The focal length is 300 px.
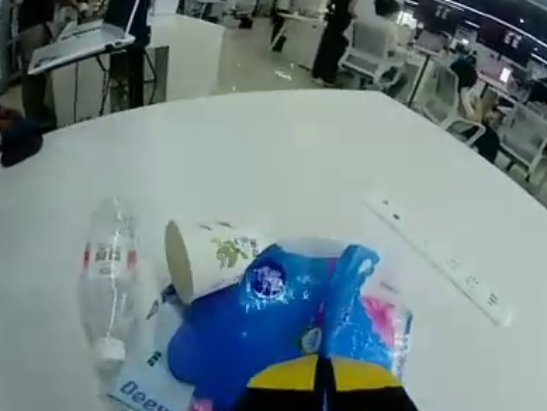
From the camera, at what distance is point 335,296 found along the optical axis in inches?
4.71

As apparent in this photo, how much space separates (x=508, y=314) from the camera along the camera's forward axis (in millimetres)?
298

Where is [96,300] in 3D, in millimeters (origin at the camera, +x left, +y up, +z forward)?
(154, -75, 211)

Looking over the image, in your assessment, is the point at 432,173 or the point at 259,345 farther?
the point at 432,173

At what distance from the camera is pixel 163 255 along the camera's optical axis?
0.311 metres

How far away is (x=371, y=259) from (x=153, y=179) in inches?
14.30

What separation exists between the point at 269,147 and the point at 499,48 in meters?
3.005

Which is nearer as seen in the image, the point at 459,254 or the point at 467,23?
the point at 459,254

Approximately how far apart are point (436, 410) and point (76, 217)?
18.55 inches

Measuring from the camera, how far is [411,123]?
2.627ft

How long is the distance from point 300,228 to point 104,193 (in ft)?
0.916

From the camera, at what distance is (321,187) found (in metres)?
0.455

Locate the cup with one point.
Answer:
(206, 254)

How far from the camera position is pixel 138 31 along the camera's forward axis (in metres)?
0.639

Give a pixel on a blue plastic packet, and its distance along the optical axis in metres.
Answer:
(325,314), 0.116 metres

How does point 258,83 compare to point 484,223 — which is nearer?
point 484,223

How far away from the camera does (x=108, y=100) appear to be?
1707 mm

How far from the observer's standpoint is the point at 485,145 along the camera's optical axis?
76.86 inches

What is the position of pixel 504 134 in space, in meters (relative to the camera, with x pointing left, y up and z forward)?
(-2.209, 0.766, 2.208)
